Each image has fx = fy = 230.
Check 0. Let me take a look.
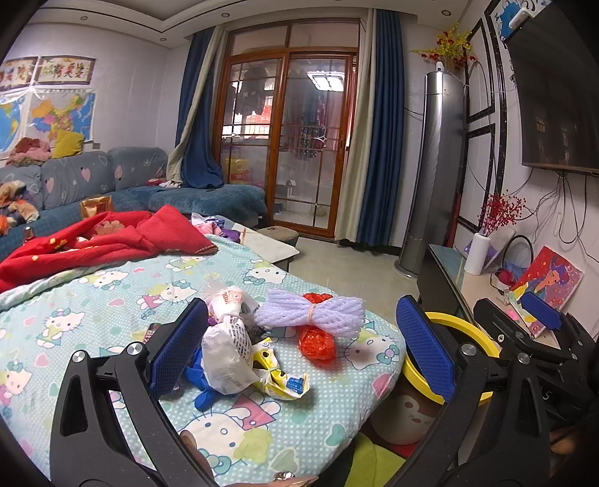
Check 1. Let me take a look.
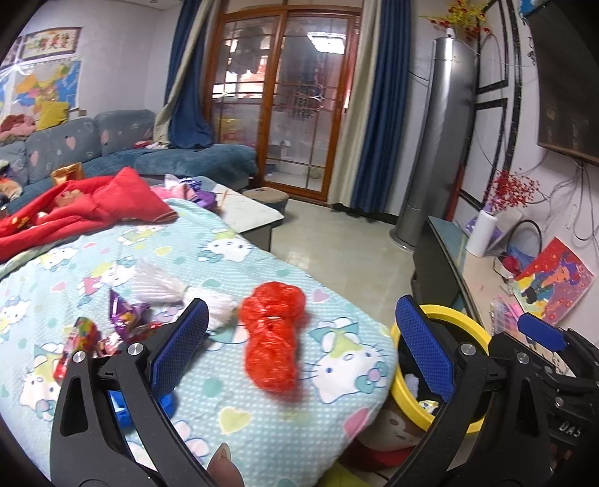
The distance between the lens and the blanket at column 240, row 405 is 16 centimetres.
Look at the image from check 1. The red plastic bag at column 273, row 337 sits 20 centimetres from the camera.
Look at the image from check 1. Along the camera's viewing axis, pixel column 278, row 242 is 155 centimetres out.
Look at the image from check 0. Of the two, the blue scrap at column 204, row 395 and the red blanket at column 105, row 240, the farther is the red blanket.
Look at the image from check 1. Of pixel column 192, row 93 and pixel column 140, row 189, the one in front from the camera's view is pixel column 140, row 189.
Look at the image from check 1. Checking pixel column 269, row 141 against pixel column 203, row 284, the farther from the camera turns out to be pixel column 269, row 141.
